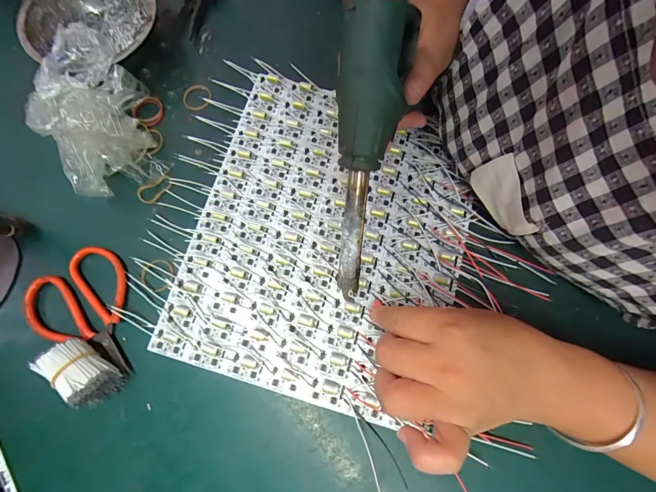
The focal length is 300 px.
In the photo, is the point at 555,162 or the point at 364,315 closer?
the point at 555,162

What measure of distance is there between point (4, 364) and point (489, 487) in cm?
40.8

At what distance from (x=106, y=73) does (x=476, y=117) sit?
0.317 m

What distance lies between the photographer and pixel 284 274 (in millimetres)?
268

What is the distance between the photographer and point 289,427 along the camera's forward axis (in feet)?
0.790

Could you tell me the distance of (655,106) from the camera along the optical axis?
0.153 m

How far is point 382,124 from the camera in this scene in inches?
6.84

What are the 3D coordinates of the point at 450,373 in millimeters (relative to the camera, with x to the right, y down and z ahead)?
(70, 73, 171)

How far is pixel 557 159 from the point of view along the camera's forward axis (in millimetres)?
177

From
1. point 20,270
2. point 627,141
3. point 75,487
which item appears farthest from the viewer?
point 20,270

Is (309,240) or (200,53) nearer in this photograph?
(309,240)

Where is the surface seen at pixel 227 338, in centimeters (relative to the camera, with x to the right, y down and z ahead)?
(-8.7, 7.9, 25.5)

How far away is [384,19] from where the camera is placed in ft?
0.500

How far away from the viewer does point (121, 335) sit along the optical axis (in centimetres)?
25.6

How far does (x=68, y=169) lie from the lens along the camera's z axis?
0.825 feet

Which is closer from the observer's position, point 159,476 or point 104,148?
point 159,476

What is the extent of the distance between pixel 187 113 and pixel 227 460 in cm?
32.0

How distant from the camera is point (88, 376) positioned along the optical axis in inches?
8.81

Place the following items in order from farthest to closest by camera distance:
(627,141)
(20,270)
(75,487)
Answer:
(20,270) > (75,487) > (627,141)

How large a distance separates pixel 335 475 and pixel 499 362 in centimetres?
16.0

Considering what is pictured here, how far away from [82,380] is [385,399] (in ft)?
0.726

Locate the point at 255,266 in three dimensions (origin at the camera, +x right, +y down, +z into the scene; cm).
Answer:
(-6.6, 1.8, 27.0)

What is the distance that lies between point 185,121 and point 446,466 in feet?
1.152
